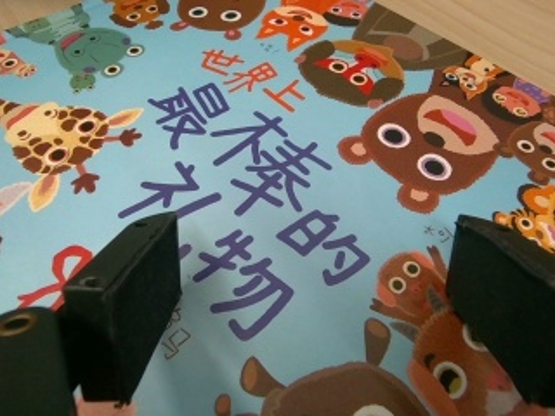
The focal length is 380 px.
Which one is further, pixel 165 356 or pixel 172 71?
pixel 172 71

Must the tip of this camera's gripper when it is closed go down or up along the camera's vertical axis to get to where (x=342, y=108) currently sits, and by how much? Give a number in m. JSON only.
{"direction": "up", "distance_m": 0.044}

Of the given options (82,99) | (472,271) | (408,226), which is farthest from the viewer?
(82,99)

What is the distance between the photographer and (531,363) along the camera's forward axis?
6.5 cm

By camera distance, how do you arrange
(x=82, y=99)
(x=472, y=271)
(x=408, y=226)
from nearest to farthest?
(x=472, y=271) → (x=408, y=226) → (x=82, y=99)

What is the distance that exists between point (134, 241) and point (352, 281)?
6.0cm

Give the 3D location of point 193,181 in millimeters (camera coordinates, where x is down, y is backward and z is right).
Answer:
(-9, -123, -27)

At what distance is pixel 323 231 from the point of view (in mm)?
113

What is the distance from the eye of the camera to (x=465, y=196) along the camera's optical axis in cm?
12.0

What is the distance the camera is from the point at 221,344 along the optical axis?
0.312ft

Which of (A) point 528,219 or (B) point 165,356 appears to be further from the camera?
(A) point 528,219

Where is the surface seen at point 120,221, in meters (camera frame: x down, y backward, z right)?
(0.004, -0.114, -0.048)

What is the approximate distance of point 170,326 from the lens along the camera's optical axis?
0.097 m

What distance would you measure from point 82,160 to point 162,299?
3.05 inches

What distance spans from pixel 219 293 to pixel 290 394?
0.102ft

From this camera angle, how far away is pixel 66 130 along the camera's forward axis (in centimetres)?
13.4

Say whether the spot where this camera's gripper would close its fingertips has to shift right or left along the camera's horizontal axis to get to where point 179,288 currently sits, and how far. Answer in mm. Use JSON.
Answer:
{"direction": "left", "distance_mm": 34}

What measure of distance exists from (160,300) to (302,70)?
0.114 metres

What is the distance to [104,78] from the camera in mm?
150

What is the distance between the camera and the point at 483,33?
0.218 meters

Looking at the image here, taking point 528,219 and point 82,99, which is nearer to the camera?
point 528,219

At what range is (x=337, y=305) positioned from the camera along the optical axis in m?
0.100

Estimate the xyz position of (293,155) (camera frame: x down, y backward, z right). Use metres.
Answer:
(-0.018, -0.129, 0.006)

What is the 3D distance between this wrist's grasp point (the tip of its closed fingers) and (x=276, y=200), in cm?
1.4

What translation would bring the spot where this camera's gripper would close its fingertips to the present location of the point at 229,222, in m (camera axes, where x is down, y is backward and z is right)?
(-0.002, -0.002, -0.023)

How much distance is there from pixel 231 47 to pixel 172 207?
0.271ft

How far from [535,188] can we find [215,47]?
13.2cm
